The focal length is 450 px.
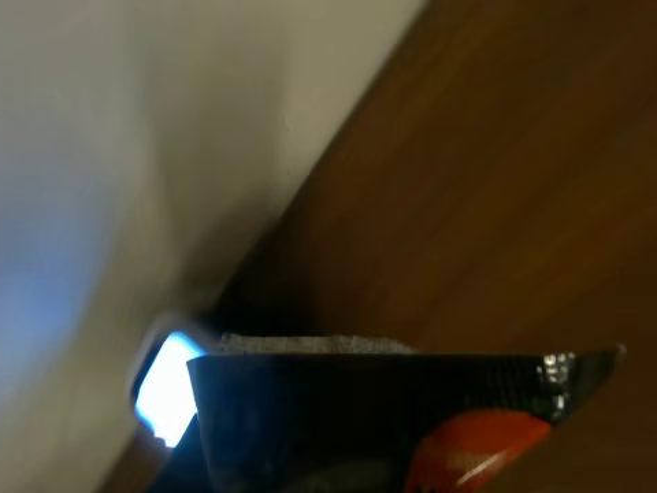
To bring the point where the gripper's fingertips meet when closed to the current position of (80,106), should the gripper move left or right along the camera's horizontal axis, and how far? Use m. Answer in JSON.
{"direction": "left", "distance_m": 0.093}

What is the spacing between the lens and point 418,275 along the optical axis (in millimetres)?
250

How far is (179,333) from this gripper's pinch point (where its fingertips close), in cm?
17.5

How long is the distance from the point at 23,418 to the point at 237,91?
11.04 inches

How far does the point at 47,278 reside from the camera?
0.737ft

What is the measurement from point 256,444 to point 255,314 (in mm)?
272

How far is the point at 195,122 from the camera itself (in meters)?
0.213

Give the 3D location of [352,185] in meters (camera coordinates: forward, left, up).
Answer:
(0.270, -0.014, 0.037)

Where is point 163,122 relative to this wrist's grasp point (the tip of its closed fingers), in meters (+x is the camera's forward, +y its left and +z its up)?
(0.106, 0.071, 0.092)

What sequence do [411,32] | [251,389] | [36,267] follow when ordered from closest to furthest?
[251,389] < [36,267] < [411,32]

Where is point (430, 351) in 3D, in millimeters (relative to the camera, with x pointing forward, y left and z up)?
(251, -56, -58)

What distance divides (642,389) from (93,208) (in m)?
0.261

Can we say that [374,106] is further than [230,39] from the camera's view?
Yes

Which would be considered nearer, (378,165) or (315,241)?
(378,165)

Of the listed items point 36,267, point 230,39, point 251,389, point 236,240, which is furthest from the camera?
point 236,240

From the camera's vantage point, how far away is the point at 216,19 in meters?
0.181

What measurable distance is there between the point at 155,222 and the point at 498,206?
18.3 centimetres

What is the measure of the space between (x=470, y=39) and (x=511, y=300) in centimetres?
13.1

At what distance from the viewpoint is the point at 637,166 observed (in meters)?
0.187

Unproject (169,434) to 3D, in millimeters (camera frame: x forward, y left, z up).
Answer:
(270, 99, -117)

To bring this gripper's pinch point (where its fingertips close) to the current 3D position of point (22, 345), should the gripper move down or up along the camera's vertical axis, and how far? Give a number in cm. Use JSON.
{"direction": "down", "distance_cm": 2.4}

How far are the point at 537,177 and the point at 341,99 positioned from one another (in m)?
0.118

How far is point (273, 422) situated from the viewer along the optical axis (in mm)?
61

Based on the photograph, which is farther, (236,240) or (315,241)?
(236,240)

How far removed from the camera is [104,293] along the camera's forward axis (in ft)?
0.867

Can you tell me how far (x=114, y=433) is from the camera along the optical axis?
425 mm

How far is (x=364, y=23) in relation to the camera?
0.785ft
